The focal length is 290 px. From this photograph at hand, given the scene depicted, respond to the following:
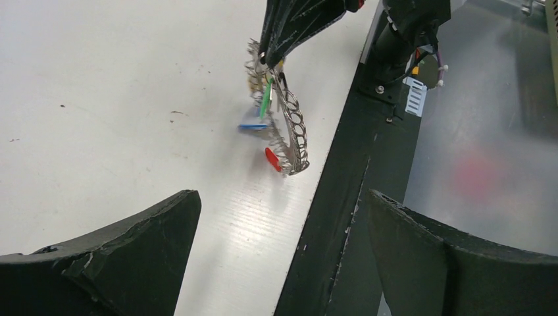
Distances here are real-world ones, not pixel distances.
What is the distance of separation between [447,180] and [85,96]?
55.9cm

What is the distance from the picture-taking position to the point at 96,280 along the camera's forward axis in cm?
6.9

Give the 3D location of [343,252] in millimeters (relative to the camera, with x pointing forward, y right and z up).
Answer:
(388, 83, -124)

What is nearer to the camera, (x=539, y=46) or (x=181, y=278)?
(x=181, y=278)

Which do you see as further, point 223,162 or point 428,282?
point 223,162

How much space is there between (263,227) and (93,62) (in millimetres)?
358

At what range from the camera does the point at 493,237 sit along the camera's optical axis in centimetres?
42.2

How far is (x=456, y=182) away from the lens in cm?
44.2

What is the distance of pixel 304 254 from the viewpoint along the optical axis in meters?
0.381

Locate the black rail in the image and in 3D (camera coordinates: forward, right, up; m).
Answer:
(335, 197), at (0.411, 0.076, -0.052)

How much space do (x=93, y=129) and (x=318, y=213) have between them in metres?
0.337

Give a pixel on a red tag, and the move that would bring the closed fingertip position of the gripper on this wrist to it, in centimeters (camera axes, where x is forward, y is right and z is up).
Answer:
[272, 158], offset (26.2, -1.4, 2.2)

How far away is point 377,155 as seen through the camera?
0.435 metres

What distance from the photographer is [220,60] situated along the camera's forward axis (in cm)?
45.5

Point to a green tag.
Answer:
(265, 102)

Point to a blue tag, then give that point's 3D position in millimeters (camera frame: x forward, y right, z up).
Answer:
(253,126), at (424, -44, 51)

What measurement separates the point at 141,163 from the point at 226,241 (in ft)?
0.520

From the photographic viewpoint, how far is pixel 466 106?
0.488 m

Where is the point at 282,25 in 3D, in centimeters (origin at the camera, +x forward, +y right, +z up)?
(21.5, 0.0, 10.2)

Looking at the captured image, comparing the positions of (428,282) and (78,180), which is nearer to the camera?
(428,282)

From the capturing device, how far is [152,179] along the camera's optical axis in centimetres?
38.8
